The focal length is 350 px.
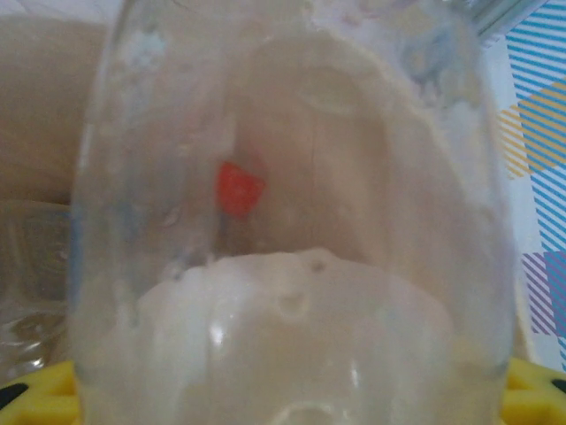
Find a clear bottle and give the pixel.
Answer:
(283, 222)

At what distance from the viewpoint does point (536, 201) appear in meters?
0.378

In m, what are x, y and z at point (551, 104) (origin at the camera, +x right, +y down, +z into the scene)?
(0.287, -0.115, 0.363)

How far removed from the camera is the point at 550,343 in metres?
0.362

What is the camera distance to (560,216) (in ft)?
1.162

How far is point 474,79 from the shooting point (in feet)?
1.434

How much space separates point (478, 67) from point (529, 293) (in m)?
0.285

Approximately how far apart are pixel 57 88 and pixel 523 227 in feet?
1.482

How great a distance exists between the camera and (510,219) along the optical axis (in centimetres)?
40.7

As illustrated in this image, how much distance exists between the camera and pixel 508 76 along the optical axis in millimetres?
411

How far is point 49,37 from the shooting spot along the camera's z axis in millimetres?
128

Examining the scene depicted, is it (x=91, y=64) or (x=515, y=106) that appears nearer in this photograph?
(x=91, y=64)

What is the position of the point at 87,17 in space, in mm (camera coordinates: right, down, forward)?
(-69, -70, 123)

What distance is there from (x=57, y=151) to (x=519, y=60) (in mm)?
473

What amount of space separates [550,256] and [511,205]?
7.0 centimetres

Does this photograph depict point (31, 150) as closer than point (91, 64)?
No

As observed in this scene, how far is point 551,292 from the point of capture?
0.362 metres
